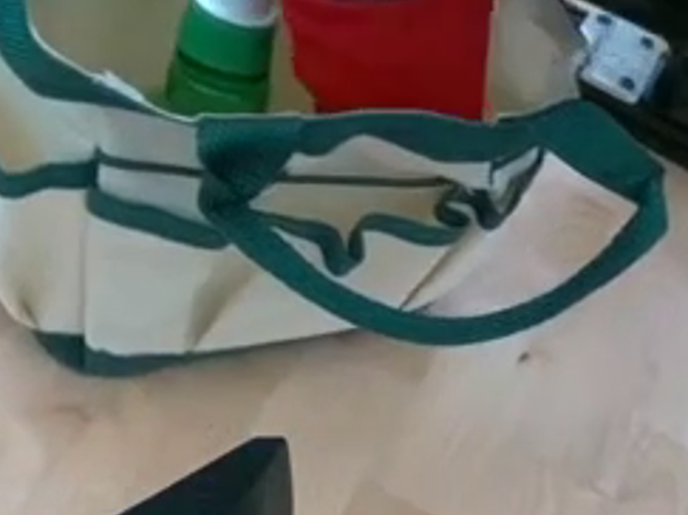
depth to the surface at (x=508, y=380)	38.5 centimetres
camera depth of the surface at (x=454, y=196)	30.0 centimetres
depth to the surface at (x=338, y=49)	28.9 centimetres
farthest of the surface at (x=15, y=389) and the surface at (x=63, y=174)	the surface at (x=15, y=389)
distance from camera to the surface at (x=199, y=69)	30.9 centimetres
the surface at (x=573, y=292) depth	26.5 centimetres
measured distance the surface at (x=338, y=49) to the surface at (x=15, y=389)	16.4 centimetres
